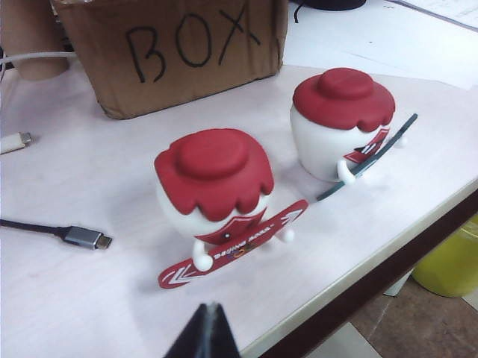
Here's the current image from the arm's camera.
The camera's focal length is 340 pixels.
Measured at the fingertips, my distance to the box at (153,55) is 25.2 centimeters.
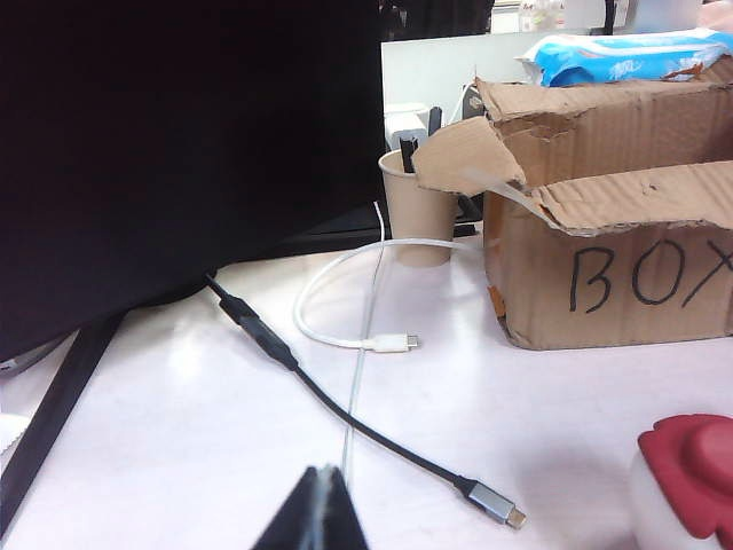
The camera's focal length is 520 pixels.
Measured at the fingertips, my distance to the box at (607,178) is 24.6 centimeters.
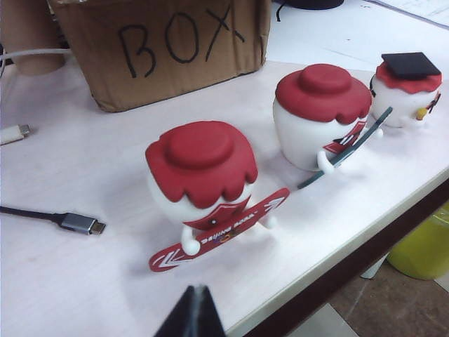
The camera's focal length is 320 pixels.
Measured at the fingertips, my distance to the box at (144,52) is 25.2 centimeters.
